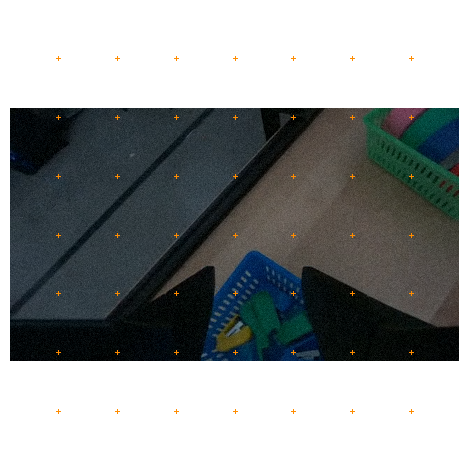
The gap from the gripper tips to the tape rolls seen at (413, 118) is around 25 cm.
